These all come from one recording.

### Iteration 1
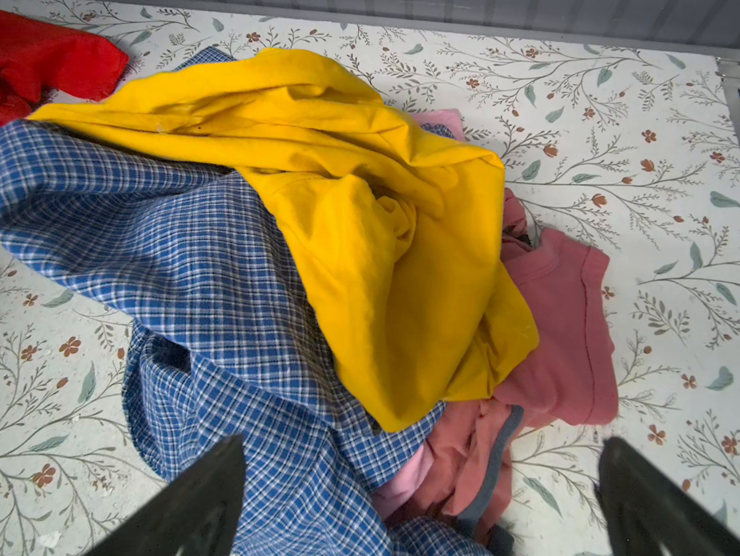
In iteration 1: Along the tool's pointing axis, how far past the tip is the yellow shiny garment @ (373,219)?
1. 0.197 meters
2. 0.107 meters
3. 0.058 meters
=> 2

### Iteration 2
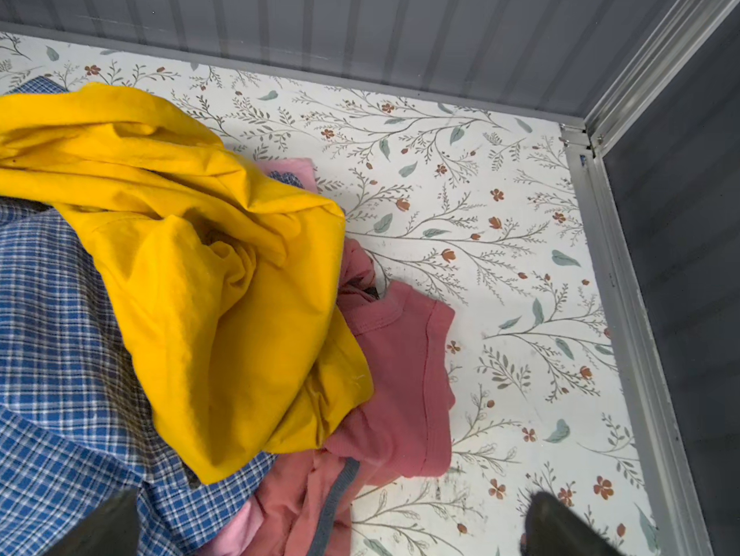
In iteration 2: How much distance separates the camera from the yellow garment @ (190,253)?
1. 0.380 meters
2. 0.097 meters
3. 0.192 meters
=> 3
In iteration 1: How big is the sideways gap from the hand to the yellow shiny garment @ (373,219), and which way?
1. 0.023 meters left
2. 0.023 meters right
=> 1
